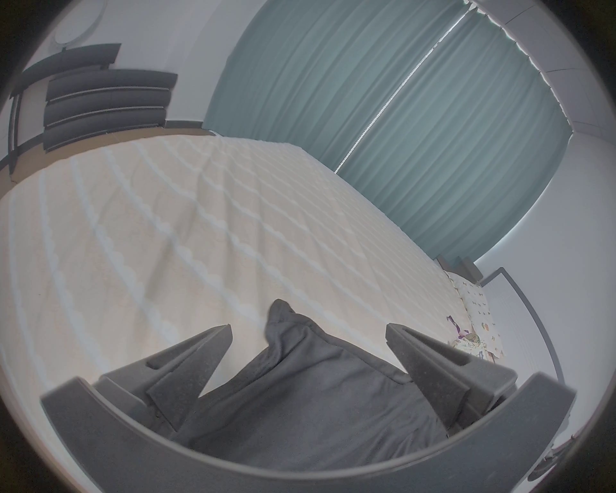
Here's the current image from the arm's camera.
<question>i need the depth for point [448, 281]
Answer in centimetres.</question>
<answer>About 101.4 cm.</answer>
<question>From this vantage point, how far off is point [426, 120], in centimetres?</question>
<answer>93.1 cm or so.</answer>
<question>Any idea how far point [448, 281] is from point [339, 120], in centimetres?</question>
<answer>The distance is about 154.6 cm.</answer>
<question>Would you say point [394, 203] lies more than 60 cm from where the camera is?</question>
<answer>Yes</answer>
